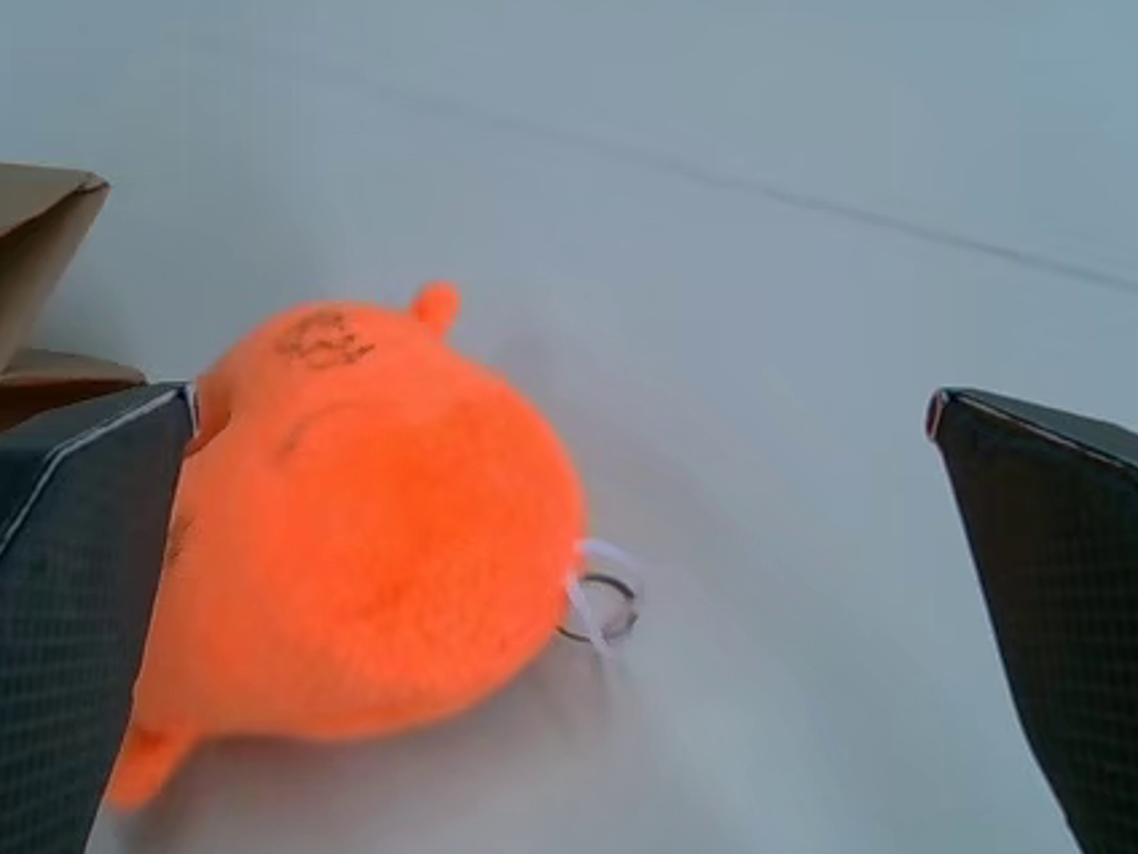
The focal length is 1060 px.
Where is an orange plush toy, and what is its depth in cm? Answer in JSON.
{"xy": [358, 527], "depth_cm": 16.4}
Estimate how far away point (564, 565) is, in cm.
18.0
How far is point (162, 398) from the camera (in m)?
0.097
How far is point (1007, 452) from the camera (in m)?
0.090
